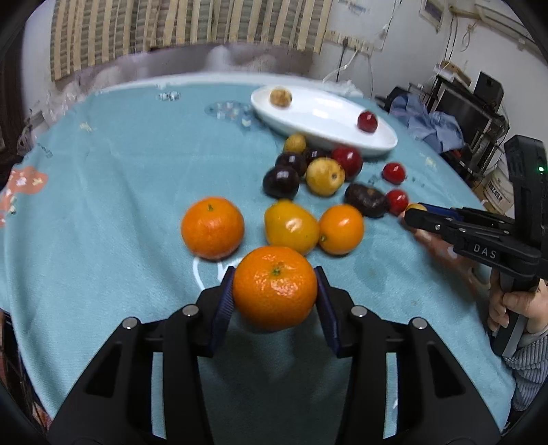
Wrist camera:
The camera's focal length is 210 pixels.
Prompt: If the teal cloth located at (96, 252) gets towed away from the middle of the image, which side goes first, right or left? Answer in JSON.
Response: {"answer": "left"}

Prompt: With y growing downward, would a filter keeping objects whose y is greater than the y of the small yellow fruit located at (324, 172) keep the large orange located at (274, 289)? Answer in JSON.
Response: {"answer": "yes"}

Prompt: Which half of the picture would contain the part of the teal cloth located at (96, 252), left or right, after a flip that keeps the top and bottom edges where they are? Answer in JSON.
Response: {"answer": "right"}

